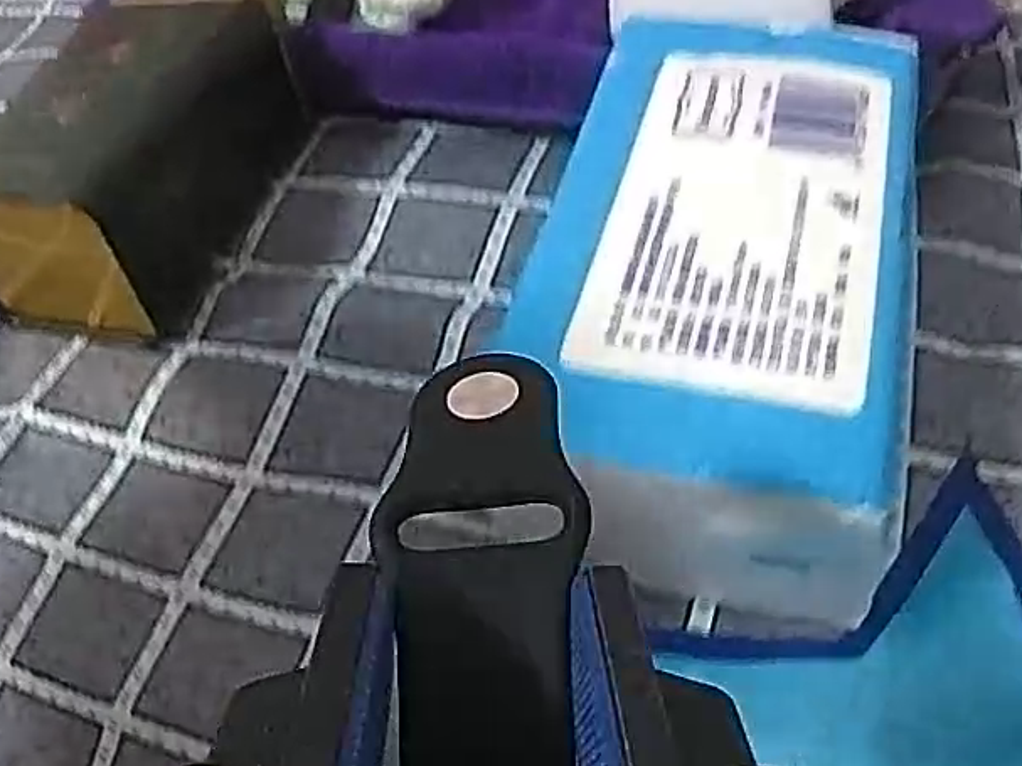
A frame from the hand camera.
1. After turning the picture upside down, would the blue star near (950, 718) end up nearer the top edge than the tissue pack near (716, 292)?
Yes
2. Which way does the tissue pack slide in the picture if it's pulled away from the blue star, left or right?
Left
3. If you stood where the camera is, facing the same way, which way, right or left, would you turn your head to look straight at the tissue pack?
Right
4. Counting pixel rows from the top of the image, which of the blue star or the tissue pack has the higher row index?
The blue star
